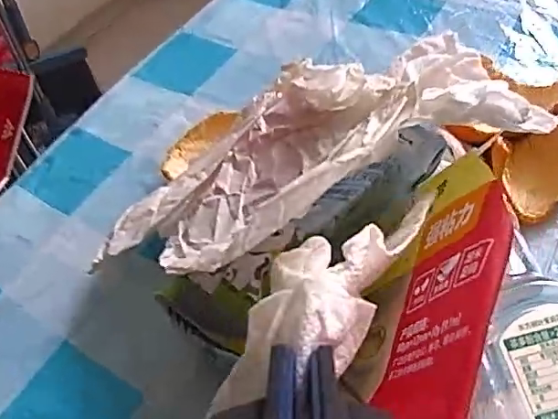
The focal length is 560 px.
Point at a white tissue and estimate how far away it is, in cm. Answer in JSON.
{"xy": [321, 123], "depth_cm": 21.9}
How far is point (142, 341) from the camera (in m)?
0.240
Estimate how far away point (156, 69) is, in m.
0.378
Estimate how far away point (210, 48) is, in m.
0.386
